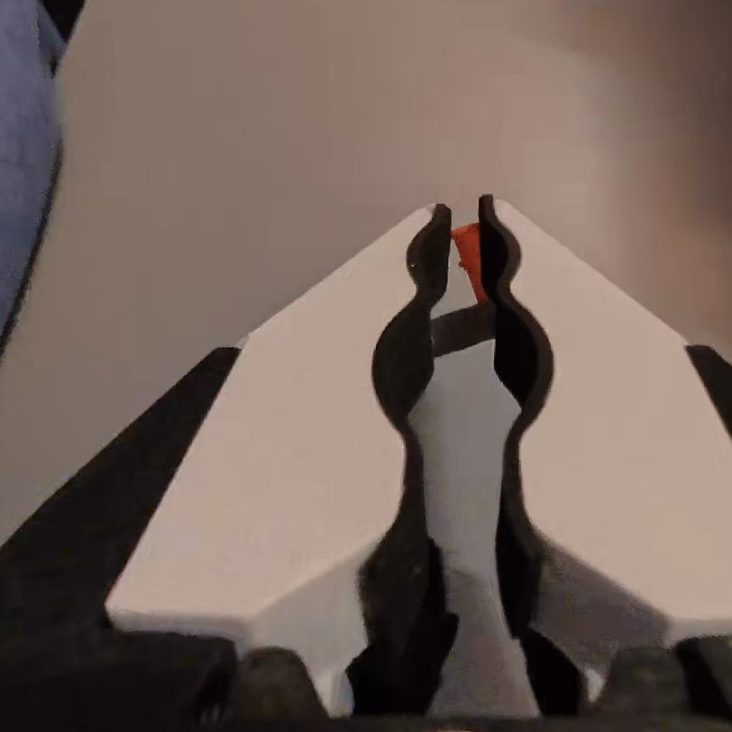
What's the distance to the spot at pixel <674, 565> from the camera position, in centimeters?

6.7 cm

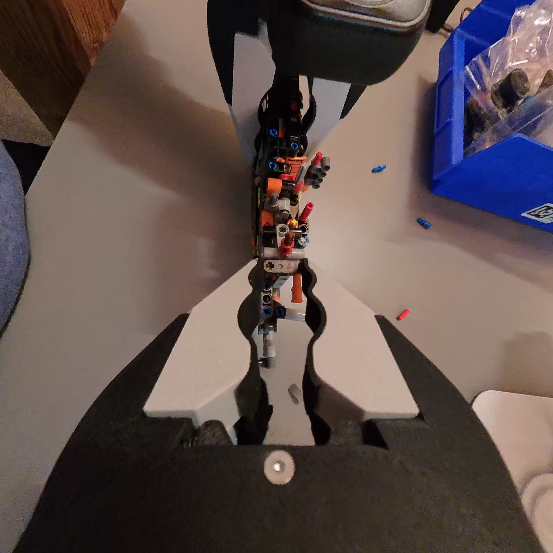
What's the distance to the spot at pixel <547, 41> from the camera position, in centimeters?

26.1 cm

